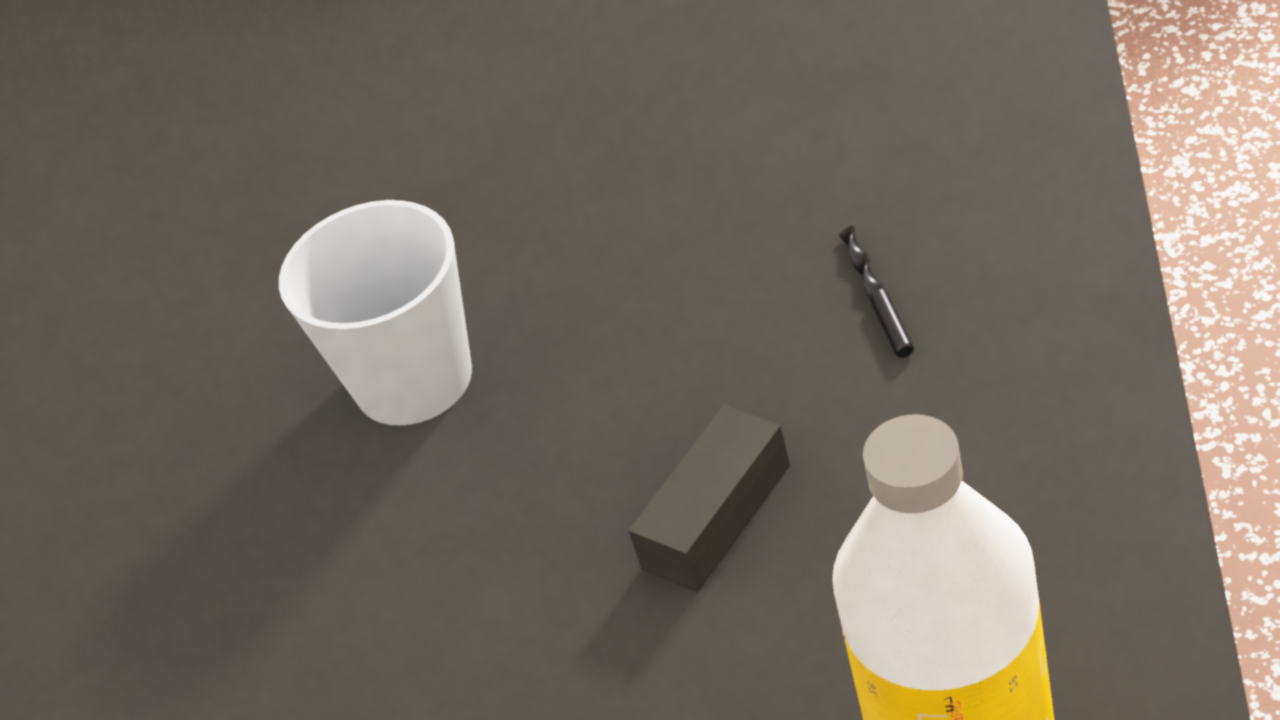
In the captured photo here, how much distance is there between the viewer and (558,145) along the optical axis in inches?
46.11

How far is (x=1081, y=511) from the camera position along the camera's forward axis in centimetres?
94.1

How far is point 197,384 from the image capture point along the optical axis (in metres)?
1.103

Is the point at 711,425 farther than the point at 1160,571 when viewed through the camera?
Yes

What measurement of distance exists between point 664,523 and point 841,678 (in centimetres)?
10.0

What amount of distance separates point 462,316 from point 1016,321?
0.252 m

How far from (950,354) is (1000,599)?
0.968 ft

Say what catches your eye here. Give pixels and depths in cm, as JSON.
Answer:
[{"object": "cup", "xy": [374, 282], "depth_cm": 106.9}, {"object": "block", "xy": [710, 498], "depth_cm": 95.1}]

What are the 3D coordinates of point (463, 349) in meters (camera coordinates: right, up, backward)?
(-0.082, 0.005, -1.049)

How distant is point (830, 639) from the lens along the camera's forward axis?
923 mm

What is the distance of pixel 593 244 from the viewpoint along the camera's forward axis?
1114mm

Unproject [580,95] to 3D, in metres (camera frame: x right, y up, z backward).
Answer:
(-0.031, 0.140, -1.196)

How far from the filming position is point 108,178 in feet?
4.033

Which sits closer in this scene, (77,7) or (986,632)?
(986,632)

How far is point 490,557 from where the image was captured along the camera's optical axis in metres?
0.990

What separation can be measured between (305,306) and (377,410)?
0.059 metres

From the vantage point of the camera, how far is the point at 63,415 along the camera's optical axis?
3.634ft
